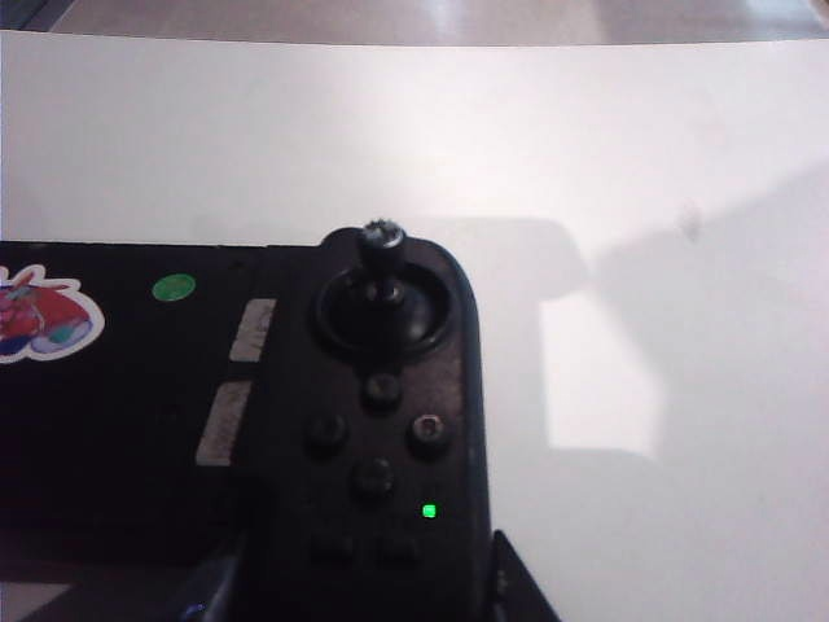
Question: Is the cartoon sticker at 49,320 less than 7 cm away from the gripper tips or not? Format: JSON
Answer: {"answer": false}

